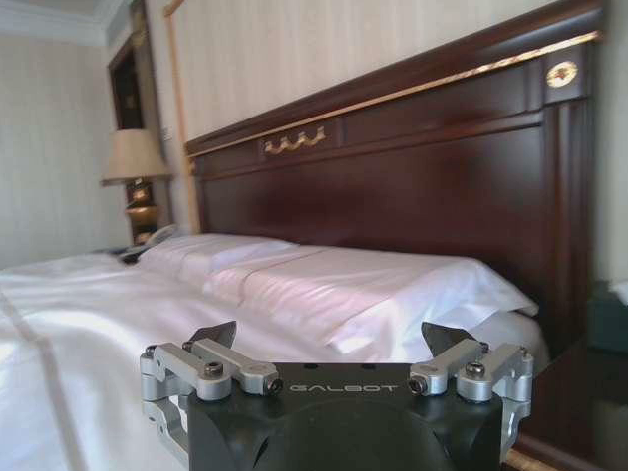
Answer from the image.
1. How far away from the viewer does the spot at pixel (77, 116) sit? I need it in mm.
3287 millimetres.
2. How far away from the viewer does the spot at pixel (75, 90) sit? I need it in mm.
3272 millimetres.
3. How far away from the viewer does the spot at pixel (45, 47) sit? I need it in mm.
3132 millimetres.
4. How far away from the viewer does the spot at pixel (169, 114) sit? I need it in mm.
2427 millimetres.
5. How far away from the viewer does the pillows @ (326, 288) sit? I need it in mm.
782 millimetres.
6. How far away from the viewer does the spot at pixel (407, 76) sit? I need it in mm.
1019 millimetres.
